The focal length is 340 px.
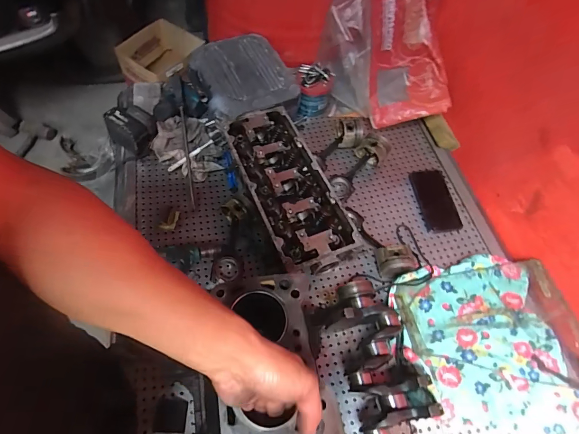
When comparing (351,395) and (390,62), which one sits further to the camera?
(390,62)

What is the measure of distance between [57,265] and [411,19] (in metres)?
0.916

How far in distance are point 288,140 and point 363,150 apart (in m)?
0.199

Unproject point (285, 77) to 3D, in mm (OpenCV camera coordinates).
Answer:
(-13, -343, 844)

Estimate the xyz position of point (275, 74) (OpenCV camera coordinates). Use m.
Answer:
(-0.038, -0.355, 0.852)

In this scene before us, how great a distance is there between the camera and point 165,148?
2.658 ft

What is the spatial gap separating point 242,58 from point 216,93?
13.5 centimetres

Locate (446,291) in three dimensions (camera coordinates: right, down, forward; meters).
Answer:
(0.309, 0.149, 0.712)

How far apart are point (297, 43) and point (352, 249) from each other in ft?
2.087

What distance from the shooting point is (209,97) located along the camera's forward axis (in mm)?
831

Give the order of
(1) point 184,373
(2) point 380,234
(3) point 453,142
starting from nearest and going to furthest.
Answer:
(1) point 184,373, (2) point 380,234, (3) point 453,142

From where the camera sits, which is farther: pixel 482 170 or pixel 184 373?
pixel 482 170

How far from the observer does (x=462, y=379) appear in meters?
0.634

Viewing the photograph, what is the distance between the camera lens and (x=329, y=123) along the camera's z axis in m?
0.932

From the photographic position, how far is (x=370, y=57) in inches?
37.34

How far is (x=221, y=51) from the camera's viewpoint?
89.1cm

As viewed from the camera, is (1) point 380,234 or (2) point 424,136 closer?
(1) point 380,234

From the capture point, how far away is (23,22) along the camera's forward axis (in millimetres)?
1122

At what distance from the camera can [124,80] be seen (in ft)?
5.776

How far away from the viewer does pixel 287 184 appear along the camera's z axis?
29.97 inches

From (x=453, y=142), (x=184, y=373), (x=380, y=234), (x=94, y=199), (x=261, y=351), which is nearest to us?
(x=94, y=199)

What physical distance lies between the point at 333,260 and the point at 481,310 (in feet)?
1.022

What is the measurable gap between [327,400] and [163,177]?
0.622 meters
